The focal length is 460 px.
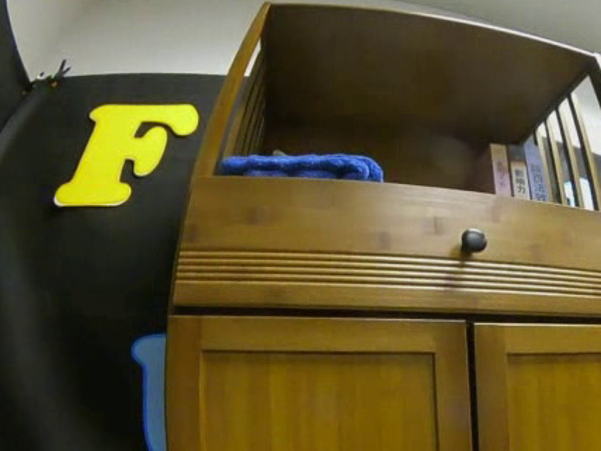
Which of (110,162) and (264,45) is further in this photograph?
(110,162)

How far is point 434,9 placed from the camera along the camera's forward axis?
209.1cm

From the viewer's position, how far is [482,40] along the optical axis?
0.715 m

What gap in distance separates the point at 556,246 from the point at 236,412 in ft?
1.269

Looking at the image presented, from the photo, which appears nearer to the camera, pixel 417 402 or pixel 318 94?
pixel 417 402

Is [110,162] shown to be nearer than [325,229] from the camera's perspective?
No

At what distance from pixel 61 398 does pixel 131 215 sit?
17.34 inches

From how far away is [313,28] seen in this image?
75.5 cm

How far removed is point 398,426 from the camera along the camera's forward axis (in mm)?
357

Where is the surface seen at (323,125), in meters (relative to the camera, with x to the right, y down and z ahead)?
(0.040, -0.255, 0.999)

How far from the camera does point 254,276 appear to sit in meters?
0.424

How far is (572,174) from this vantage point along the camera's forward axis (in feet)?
2.384

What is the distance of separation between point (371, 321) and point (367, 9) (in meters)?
0.614

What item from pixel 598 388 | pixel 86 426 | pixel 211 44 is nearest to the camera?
pixel 598 388

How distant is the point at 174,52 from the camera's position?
1.281 meters

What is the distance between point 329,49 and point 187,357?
0.664 m

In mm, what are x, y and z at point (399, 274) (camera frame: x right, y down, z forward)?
(95, 53, 422)

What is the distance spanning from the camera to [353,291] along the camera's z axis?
1.356 ft

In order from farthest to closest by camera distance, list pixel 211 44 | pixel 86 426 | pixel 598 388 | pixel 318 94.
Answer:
pixel 211 44 > pixel 318 94 > pixel 86 426 > pixel 598 388

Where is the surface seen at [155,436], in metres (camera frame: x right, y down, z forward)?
(-0.306, 0.420, 0.748)

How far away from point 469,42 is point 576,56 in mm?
203

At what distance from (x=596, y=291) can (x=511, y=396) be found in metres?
0.173

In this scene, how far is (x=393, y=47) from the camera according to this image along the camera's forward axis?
0.769m
